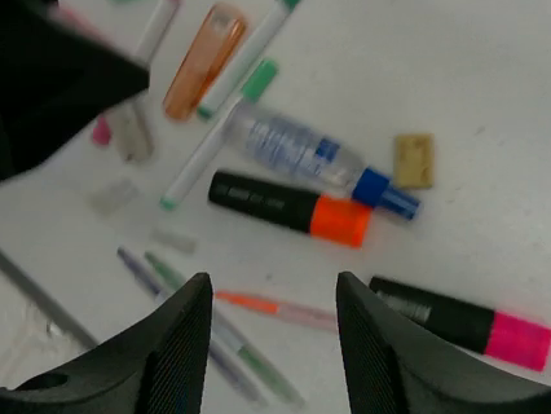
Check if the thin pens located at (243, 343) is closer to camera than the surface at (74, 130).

no

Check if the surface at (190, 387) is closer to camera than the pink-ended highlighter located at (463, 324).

yes

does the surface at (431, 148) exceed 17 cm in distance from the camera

yes

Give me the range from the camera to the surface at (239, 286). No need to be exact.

34 cm or so.

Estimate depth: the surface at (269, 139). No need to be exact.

That's 32 cm.

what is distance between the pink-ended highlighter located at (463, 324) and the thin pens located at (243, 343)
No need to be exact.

The distance is about 14 cm.

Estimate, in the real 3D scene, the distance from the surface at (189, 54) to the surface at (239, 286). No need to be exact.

It's about 16 cm.

